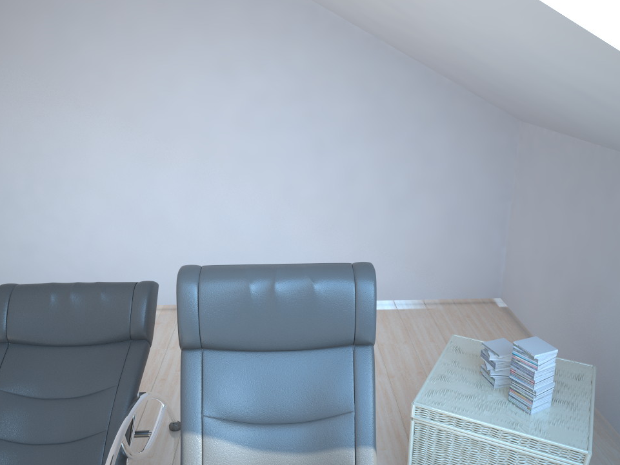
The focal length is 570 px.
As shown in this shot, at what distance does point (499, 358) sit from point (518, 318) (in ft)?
6.28

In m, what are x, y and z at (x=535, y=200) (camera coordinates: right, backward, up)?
(1.61, -4.07, 0.23)

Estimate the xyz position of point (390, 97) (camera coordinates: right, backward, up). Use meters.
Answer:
(0.59, -4.22, 0.99)

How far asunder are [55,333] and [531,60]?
2328 mm

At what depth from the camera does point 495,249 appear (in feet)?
15.2

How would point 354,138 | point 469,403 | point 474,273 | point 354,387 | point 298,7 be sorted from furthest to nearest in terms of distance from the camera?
point 474,273 → point 354,138 → point 298,7 → point 469,403 → point 354,387

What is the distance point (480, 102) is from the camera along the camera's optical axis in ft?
14.0

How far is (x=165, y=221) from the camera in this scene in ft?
14.5

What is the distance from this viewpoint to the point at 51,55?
402 cm

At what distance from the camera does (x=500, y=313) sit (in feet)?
15.0

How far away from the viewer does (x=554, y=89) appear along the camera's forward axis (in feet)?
7.57

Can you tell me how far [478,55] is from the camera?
251 centimetres

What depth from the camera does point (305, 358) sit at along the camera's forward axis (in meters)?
2.12

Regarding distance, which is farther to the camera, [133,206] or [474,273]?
[474,273]

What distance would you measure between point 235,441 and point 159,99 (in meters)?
2.86

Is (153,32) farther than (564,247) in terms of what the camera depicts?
Yes

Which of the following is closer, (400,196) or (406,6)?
(406,6)

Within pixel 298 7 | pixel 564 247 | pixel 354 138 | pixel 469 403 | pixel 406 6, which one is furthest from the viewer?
pixel 354 138

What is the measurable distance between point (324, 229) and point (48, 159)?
6.99 feet

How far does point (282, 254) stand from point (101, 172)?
1.51 metres

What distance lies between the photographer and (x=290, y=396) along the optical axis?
2.06m

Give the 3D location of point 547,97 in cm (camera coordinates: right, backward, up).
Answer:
(108, -260, 61)

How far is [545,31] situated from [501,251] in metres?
3.30
